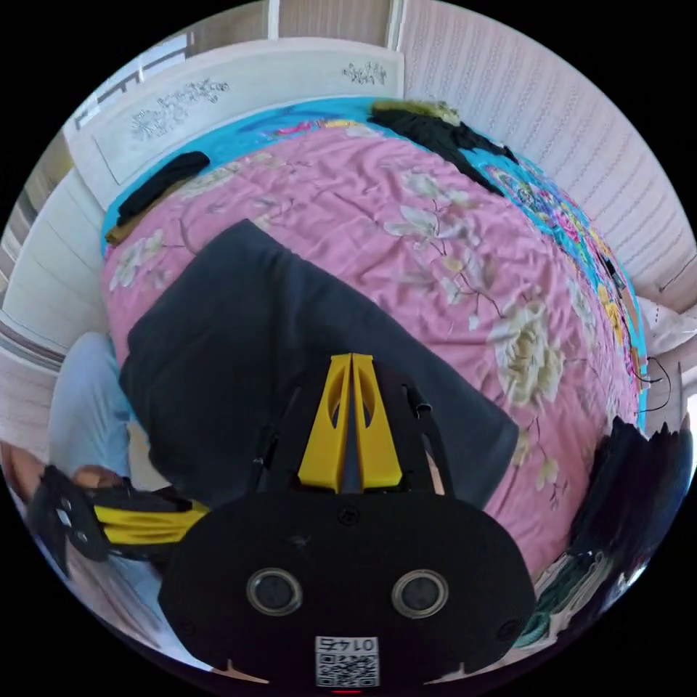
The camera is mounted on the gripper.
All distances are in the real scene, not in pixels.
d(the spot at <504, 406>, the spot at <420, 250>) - 24.6 centimetres
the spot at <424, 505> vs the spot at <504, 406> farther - the spot at <504, 406>
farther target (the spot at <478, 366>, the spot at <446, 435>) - the spot at <478, 366>
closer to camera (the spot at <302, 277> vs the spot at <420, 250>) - the spot at <302, 277>
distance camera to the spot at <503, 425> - 18.5 centimetres
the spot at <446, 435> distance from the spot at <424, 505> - 16.3 centimetres
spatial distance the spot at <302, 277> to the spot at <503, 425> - 28.5 centimetres
